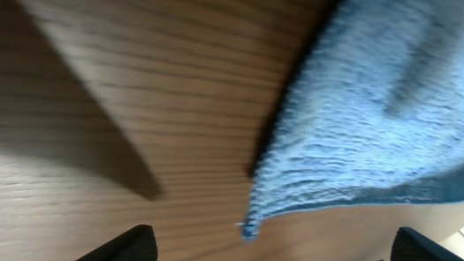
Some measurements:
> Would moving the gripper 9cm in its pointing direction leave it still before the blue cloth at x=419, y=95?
No
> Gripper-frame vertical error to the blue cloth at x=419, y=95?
3.6cm up
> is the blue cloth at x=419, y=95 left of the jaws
No
